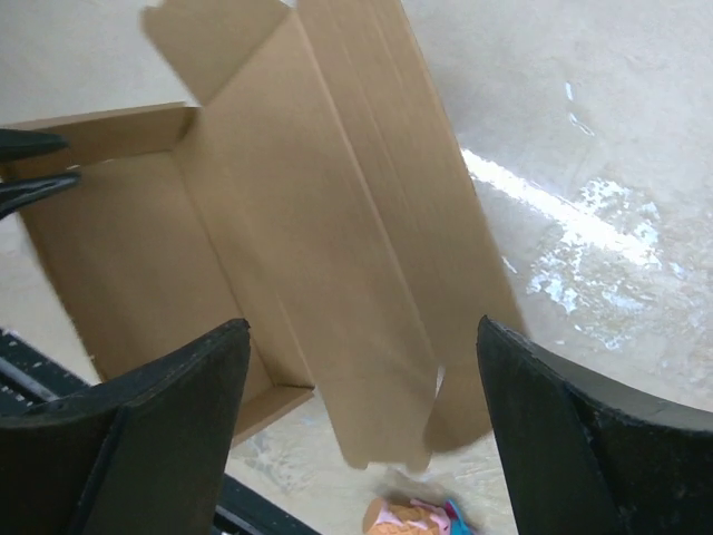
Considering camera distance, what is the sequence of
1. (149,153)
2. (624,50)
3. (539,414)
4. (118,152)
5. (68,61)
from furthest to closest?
(68,61) > (149,153) > (118,152) > (624,50) > (539,414)

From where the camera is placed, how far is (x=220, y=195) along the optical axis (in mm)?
268

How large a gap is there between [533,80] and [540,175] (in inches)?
2.02

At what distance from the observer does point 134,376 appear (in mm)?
92

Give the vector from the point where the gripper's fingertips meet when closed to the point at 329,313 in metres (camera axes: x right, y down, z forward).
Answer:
(-0.018, 0.003, 0.088)

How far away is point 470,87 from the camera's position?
0.244 m

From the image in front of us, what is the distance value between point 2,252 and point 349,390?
11.15 inches

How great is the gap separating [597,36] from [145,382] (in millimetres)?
263

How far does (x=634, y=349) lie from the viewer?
247mm

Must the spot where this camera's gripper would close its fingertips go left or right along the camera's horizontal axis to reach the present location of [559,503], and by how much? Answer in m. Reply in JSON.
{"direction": "right", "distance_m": 0.040}

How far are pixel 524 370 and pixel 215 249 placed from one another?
0.230 m

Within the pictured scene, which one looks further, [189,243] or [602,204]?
[189,243]

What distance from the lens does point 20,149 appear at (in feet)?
0.561

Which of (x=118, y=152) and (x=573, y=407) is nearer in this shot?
(x=573, y=407)

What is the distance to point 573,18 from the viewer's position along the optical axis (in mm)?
229

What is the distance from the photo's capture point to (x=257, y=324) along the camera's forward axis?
0.940 ft

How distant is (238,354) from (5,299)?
0.991 ft

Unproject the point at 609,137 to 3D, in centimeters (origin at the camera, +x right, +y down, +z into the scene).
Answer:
(13.2, -7.4, 23.4)

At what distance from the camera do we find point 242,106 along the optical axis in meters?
0.228

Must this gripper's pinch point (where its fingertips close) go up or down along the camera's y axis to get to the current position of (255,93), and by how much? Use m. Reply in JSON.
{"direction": "up", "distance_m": 0.109}

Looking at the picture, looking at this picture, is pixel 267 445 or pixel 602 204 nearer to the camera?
pixel 602 204

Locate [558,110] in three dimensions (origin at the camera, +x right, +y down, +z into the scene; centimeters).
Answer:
(10.5, -8.9, 23.7)

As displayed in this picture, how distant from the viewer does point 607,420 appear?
69 mm

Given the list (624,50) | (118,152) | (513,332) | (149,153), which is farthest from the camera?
(149,153)

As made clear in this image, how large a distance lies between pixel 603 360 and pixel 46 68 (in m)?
0.404

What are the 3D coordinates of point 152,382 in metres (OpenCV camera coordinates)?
(-0.043, 0.022, 0.089)

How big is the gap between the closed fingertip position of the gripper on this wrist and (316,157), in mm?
96
